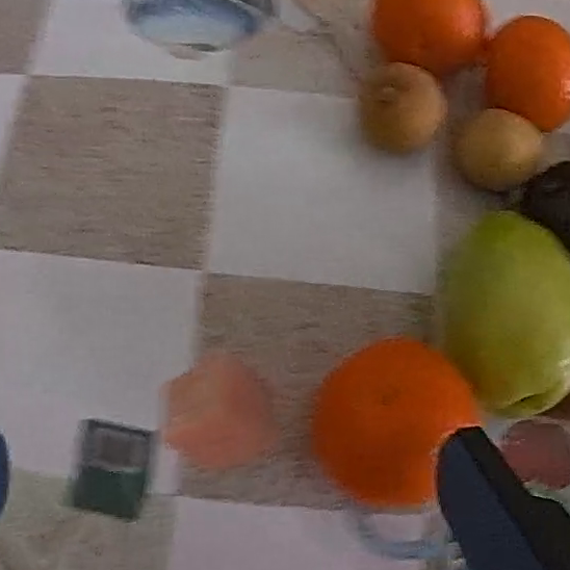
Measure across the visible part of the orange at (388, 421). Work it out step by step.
Actual size ≈ 3.8 cm
Edge pixels: (347, 492), (431, 348)
Size in pixels = √((431 − 347)² + (492 − 348)²) = 167 px
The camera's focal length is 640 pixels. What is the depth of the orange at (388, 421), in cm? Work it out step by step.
Depth = focal length × actual size / size in pixels = 640 × 3.8 / 167 = 14.6 cm
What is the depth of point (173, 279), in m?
0.174
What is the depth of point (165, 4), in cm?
20.5
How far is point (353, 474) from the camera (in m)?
0.135
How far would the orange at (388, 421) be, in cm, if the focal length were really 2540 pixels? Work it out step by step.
Depth = focal length × actual size / size in pixels = 2540 × 3.8 / 167 = 57.8 cm
